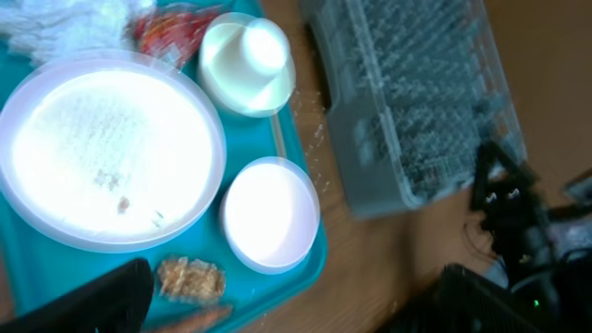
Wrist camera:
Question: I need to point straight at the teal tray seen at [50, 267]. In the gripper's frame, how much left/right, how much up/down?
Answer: Go 20.5 centimeters to the left and 11.1 centimeters down.

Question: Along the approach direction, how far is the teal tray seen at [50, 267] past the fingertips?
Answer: 11.4 centimeters forward.

